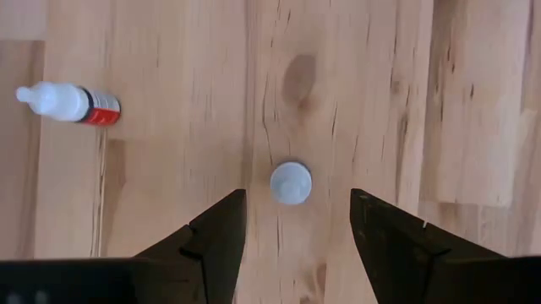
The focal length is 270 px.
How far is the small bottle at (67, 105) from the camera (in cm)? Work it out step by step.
Physical size ~ 1.8 cm
Edges: (65, 121), (70, 83)
Size in pixels = sqrt((70 - 65)**2 + (121 - 83)**2) = 38 px
Depth = focal length * physical size / size in pixels = 270 * 1.8 / 38 = 12.8 cm
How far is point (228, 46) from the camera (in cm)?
15.2
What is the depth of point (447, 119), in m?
0.139
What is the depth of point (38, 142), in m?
0.169
